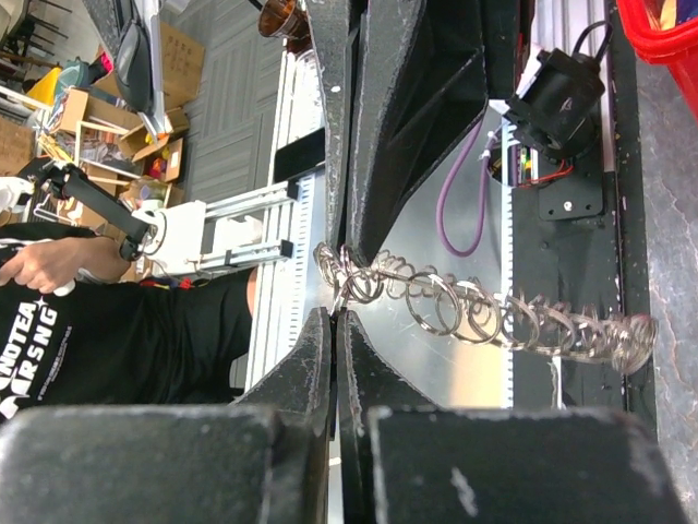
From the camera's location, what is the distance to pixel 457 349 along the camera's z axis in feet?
1.984

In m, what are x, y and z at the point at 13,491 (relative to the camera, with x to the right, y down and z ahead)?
(-0.022, 0.015, 0.030)

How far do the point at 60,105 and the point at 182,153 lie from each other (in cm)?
87.1

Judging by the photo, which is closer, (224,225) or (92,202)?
(92,202)

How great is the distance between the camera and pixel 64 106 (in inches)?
108.51

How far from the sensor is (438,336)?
0.624 metres

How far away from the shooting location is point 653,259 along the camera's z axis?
19.27 inches

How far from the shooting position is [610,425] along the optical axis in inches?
1.33

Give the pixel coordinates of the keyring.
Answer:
(491, 317)

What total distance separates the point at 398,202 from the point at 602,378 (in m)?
0.440

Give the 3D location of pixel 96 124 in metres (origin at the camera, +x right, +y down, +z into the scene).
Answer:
(-1.532, -0.831, 2.810)

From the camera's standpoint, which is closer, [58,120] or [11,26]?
[58,120]

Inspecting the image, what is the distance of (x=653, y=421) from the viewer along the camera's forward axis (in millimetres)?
469

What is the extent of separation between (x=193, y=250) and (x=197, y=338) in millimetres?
213

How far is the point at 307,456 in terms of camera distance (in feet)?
0.149

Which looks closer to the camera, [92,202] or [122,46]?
[122,46]

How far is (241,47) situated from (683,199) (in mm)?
2623

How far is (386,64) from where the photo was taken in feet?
0.425
